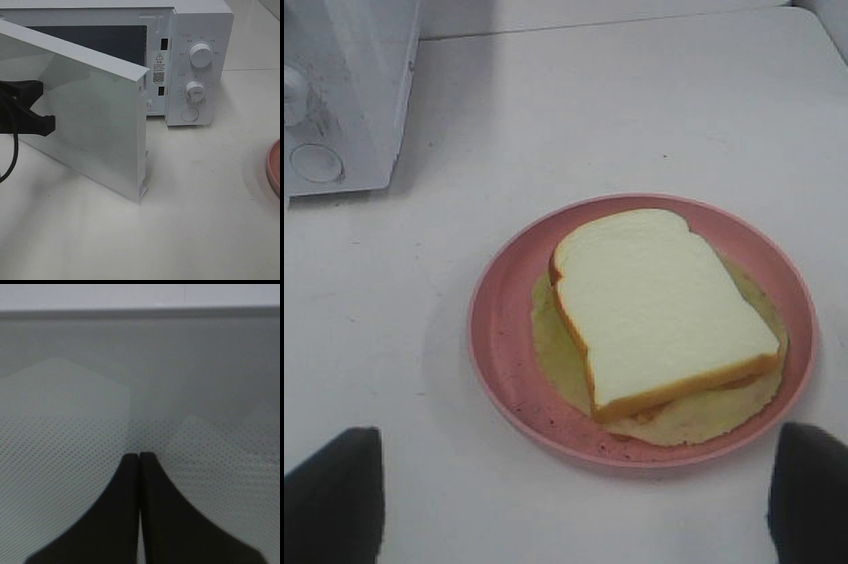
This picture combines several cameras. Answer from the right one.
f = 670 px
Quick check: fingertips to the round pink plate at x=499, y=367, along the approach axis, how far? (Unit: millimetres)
272
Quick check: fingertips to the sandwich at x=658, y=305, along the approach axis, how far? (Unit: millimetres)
255
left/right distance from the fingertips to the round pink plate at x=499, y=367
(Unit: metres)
left 0.042
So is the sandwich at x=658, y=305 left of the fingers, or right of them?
right
